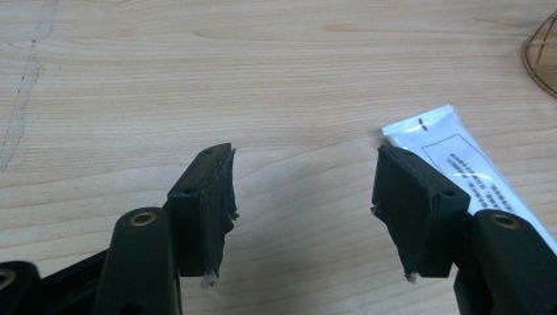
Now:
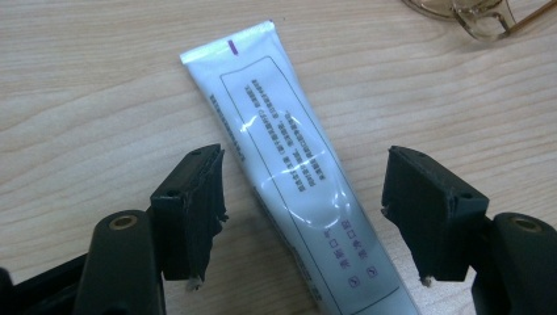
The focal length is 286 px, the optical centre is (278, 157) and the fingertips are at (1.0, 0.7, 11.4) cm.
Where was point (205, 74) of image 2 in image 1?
[408, 145]
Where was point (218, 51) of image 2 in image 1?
[412, 127]
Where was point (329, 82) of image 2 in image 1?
[497, 157]
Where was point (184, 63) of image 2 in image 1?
[385, 134]
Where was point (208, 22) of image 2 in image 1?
[387, 100]
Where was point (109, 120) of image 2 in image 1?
[322, 176]
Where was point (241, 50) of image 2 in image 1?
[429, 127]
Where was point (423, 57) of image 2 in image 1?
out of view
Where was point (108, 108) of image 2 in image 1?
[319, 166]
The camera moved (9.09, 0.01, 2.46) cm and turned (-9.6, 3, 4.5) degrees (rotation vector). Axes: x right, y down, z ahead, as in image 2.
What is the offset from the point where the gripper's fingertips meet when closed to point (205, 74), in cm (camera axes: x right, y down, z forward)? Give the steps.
In image 1: (408, 145)
Lens distortion: small
With the camera's turn undone = (408, 145) rotated by (9.6, -3, -4.5) degrees = (390, 87)
Disparity in x = 390 - 205 = 185 px
Pixels from centre = 390 - 278 = 112 px
Depth = (focal length * move right - pixels from centre * move ahead) / disparity = (286 * 9.09 - 112 * 2.46) / 185 = (2599.74 - 275.52) / 185 = 2324.22 / 185 = 12.6 cm
Right of the camera = (x - centre x) * depth / focal length = (205 - 278) * 12.6 / 286 = -3.2 cm
Down from the camera = (y - centre y) * depth / focal length = (74 - 157) * 12.6 / 286 = -3.7 cm
Offset = (right, down, depth) - fingertips = (-3.2, -3.7, 12.6) - (1.0, 0.7, 11.4) = (-4.2, -4.4, 1.2) cm
Is that point where the fingertips would close? no
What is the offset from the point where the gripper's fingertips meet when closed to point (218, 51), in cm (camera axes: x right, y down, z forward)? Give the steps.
In image 1: (412, 127)
Lens distortion: small
With the camera's turn undone = (412, 127) rotated by (9.6, -3, -4.5) degrees = (394, 68)
Disparity in x = 394 - 218 = 176 px
Pixels from centre = 394 - 278 = 116 px
Depth = (focal length * move right - pixels from centre * move ahead) / disparity = (286 * 9.09 - 116 * 2.46) / 176 = (2599.74 - 285.36) / 176 = 2314.38 / 176 = 13.1 cm
Right of the camera = (x - centre x) * depth / focal length = (218 - 278) * 13.1 / 286 = -2.7 cm
Down from the camera = (y - centre y) * depth / focal length = (51 - 157) * 13.1 / 286 = -4.9 cm
Offset = (right, down, depth) - fingertips = (-2.7, -4.9, 13.1) - (1.0, 0.7, 11.4) = (-3.7, -5.6, 1.7) cm
Is that point where the fingertips would close? no
